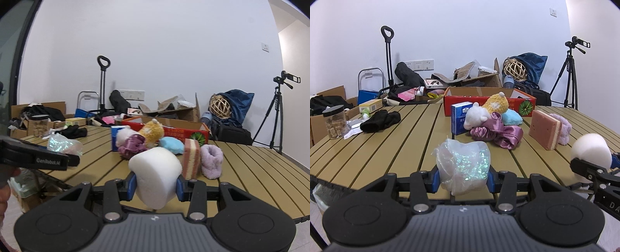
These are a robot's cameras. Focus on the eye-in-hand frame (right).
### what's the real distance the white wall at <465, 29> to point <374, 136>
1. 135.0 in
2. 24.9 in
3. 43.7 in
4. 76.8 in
3. 43.7 in

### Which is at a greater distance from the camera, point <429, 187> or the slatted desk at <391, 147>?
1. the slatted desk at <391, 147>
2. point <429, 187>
1. the slatted desk at <391, 147>

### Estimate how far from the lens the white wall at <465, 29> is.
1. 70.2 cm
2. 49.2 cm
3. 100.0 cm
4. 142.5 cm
3. 100.0 cm

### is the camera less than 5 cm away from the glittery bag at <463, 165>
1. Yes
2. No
2. No

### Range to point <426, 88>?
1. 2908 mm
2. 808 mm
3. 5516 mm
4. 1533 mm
2. 808 mm

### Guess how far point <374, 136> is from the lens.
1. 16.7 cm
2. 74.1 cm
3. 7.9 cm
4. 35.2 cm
4. 35.2 cm

